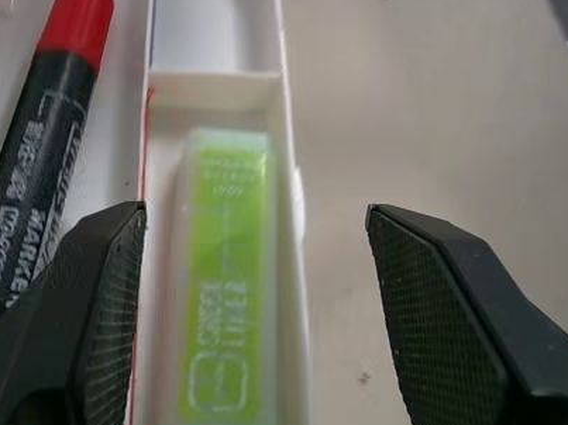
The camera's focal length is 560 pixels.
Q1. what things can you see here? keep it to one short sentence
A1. a black marker with a red cap, a white tray, a green rectangular object with printing on it, and two dark gripper fingers.

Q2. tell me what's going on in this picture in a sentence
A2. a gripper's two dark fingers are open on either side of a narrow white tray holding a green printed object, with a red-capped marker off to the left.

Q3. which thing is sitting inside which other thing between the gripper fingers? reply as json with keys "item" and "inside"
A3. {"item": "green rectangular object with printed text", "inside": "narrow white tray"}

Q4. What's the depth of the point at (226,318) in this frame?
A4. 4.6 inches.

